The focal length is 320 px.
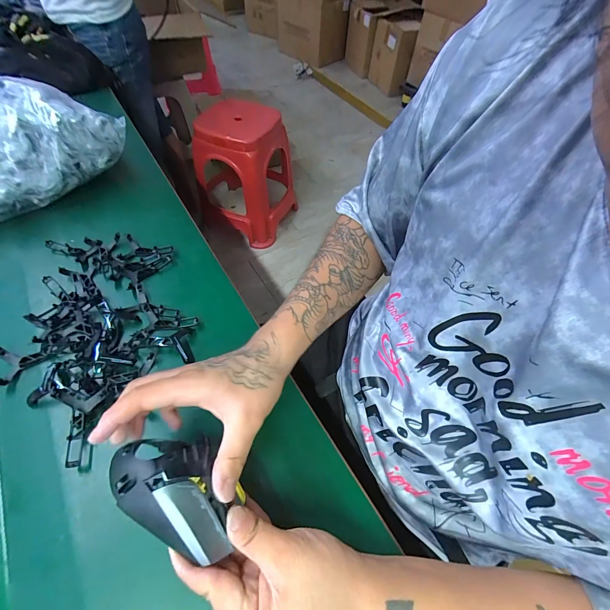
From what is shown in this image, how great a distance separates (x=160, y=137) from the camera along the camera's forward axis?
48.00 inches

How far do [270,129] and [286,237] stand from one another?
18.77 inches

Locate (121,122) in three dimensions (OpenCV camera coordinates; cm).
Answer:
(-28.9, -28.7, 49.9)

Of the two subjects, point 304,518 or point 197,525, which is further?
point 304,518

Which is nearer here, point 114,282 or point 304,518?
point 304,518

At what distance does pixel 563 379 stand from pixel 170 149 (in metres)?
1.51

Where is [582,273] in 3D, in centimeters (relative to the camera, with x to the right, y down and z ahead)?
(15.7, -1.8, 17.9)

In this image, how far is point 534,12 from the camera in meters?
0.19

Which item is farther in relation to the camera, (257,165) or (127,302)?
(257,165)

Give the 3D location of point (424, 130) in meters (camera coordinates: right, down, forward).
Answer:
(0.096, -0.140, 0.255)

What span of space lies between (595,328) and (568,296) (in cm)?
2.1

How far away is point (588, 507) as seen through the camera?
193mm

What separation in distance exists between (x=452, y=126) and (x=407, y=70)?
7.444 feet

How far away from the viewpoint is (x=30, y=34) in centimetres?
75.3

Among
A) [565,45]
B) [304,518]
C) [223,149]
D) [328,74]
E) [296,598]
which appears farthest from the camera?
[328,74]

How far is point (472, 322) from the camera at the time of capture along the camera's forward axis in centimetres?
24.8

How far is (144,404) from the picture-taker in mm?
249

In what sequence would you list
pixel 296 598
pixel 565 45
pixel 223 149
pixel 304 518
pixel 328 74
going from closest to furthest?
1. pixel 565 45
2. pixel 296 598
3. pixel 304 518
4. pixel 223 149
5. pixel 328 74

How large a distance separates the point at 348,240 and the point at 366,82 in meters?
2.23

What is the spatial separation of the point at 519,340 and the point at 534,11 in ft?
0.67

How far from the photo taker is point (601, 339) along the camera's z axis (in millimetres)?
176

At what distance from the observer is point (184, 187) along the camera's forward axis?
147.7cm

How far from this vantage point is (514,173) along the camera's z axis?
0.20 meters
